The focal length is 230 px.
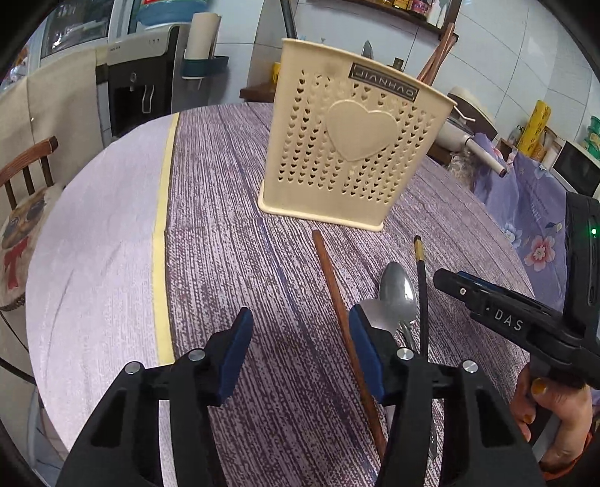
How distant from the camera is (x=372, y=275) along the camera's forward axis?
193mm

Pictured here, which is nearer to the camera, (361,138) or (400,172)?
(361,138)

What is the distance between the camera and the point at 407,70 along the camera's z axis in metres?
0.776

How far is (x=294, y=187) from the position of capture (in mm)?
198

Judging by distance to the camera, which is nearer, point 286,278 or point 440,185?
point 286,278

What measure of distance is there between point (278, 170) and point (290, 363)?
0.483 feet

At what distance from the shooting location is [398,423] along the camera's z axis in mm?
44

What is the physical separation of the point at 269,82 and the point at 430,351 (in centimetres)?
109.1

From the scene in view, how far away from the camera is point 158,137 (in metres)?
0.278

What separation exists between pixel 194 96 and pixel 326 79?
778 millimetres

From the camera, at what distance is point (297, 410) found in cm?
11.1

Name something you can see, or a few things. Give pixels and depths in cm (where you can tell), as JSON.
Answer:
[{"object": "gold band", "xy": [419, 250]}, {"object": "cream utensil holder", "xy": [348, 146], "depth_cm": 16.3}, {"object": "wooden chair", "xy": [26, 165]}, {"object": "water dispenser", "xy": [138, 82]}, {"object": "brown chopstick", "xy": [337, 299], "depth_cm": 16.6}]

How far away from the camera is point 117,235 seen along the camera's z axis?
0.156 metres

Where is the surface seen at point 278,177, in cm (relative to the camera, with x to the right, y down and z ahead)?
(-1.9, -6.4, 18.9)

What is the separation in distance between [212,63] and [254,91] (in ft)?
0.632

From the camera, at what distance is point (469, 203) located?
0.386 metres

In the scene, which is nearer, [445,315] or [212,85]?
[445,315]

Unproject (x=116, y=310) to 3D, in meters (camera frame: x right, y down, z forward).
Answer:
(-0.128, 0.041, 0.118)
